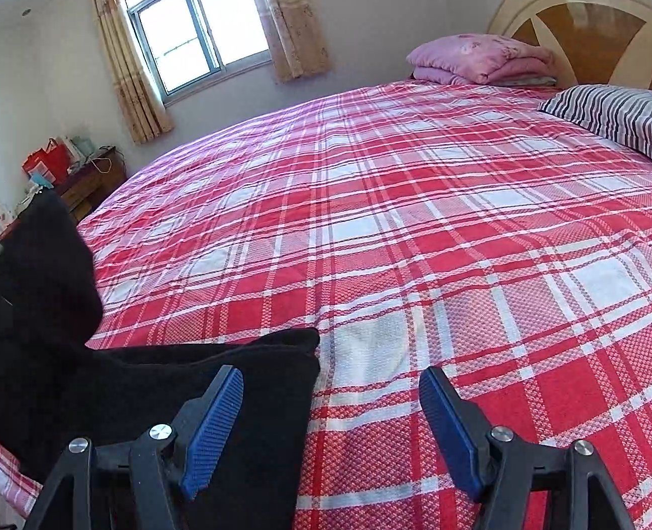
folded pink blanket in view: Yes
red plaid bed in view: Yes
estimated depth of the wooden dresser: 68.4 in
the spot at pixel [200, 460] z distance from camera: 2.5 in
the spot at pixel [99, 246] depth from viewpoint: 22.2 in
